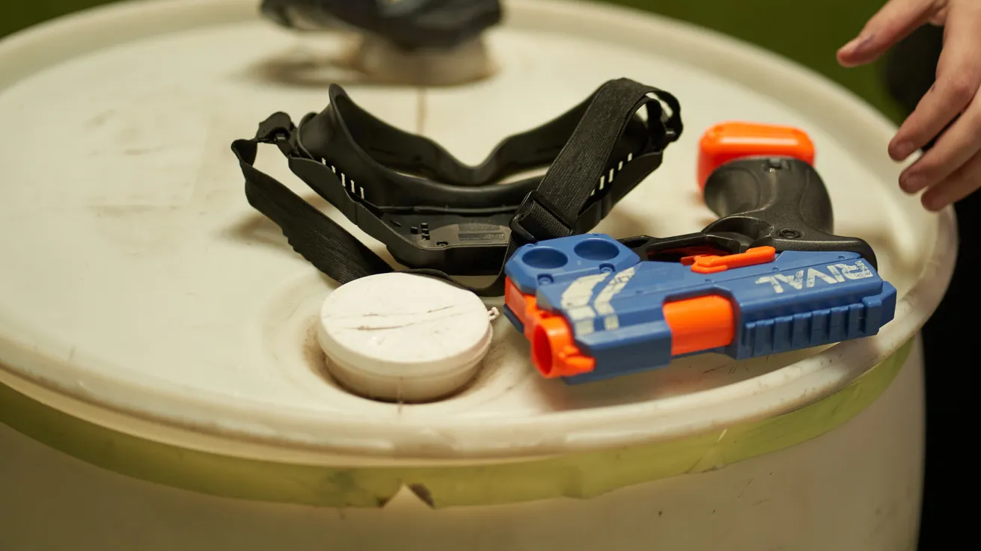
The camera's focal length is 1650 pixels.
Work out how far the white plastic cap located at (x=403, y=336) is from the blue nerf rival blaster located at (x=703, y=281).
Estimated: 0.137 meters.
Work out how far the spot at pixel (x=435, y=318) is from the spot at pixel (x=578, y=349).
Estimated: 0.080 meters.
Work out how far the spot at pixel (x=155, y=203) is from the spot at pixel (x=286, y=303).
Estimated: 0.118 meters.
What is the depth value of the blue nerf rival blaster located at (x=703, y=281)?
Maybe 0.740 meters.
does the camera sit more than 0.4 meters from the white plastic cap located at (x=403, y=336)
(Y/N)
Y
